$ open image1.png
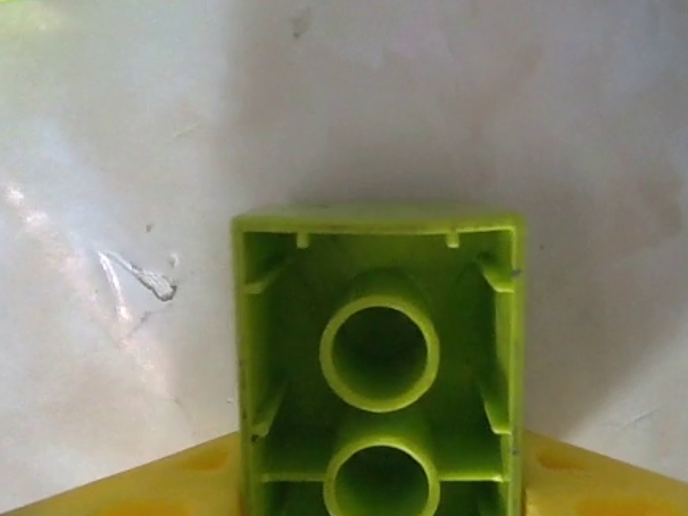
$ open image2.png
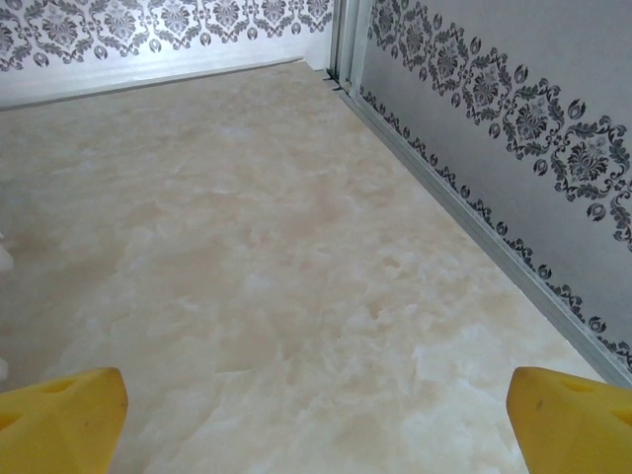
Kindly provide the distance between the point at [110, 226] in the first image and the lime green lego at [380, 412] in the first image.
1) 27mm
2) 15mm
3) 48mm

3) 48mm

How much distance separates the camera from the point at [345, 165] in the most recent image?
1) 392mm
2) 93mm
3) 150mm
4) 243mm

1) 392mm

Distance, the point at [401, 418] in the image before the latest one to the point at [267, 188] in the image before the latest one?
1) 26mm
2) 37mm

2) 37mm

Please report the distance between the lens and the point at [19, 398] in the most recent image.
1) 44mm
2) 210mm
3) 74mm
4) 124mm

3) 74mm

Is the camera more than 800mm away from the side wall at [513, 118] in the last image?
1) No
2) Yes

1) No

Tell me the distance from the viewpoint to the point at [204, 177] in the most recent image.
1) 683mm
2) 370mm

2) 370mm

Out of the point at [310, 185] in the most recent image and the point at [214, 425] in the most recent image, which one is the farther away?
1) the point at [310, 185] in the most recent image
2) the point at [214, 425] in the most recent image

1) the point at [310, 185] in the most recent image

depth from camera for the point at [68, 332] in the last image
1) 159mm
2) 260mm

2) 260mm

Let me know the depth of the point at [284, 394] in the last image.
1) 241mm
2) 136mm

1) 241mm

